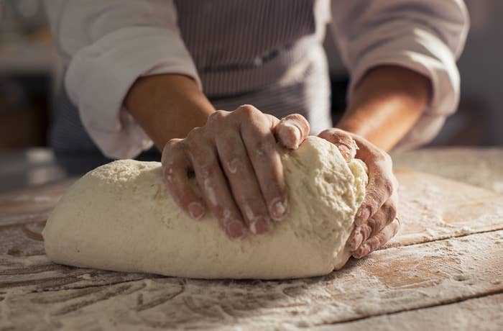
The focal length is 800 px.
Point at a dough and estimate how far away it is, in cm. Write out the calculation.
Position in the image: (203, 249)
Edge pixels: (45, 232), (353, 214)
Size in pixels = √((353 - 45)² + (232 - 214)²) = 309 px
Actual size ≈ 26.0 cm
Distance = focal length · actual size / size in pixels = 800 · 26.0 / 309 = 67.3 cm
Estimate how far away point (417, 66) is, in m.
0.925
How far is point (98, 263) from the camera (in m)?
0.682
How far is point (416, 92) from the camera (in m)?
0.940
